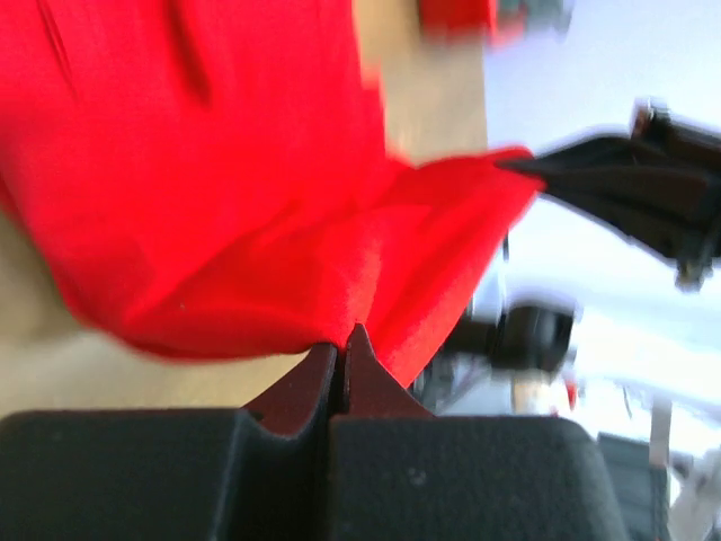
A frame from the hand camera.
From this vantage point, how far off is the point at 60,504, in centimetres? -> Approximately 3 centimetres.
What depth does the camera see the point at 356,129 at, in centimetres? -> It's about 34 centimetres away.
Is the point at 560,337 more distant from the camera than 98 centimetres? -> No
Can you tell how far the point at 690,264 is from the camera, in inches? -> Depth: 9 inches.
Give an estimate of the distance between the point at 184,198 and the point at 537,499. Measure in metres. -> About 0.22 metres.
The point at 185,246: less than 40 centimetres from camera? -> Yes
